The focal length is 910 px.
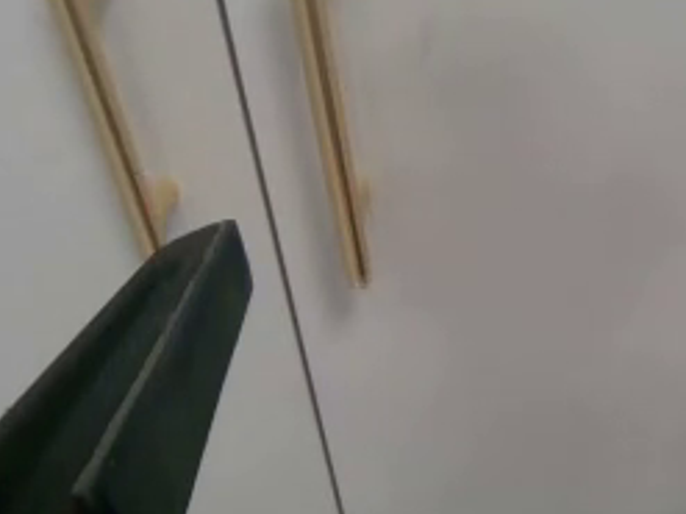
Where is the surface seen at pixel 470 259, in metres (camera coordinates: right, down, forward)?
(0.055, 0.001, 0.380)

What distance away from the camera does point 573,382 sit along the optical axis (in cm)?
41.7

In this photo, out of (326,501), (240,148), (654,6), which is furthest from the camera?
(326,501)

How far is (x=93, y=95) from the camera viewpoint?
0.33 metres

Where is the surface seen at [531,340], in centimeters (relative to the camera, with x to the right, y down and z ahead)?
(8.7, 3.8, 40.4)

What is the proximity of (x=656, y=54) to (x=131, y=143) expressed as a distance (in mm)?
202

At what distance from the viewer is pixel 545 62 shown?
31.8 centimetres

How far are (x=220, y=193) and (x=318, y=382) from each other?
0.11 metres

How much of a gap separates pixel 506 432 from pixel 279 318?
0.424ft

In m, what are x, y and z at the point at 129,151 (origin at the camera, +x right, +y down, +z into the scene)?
(-0.077, -0.039, 0.355)

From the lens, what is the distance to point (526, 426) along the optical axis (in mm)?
441

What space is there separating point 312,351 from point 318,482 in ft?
0.33

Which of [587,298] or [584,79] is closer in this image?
[584,79]

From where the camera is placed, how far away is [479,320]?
402mm

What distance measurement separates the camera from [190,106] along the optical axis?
0.35 metres

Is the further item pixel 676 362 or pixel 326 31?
pixel 676 362

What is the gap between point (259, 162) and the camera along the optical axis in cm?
36.9

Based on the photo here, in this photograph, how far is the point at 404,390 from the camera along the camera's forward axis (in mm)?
437

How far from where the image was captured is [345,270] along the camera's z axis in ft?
1.25

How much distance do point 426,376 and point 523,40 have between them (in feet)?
0.58

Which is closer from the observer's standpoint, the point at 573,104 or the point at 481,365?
the point at 573,104

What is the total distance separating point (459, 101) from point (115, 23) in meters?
0.12

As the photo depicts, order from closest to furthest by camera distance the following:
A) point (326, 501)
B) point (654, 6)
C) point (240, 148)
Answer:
point (654, 6) < point (240, 148) < point (326, 501)
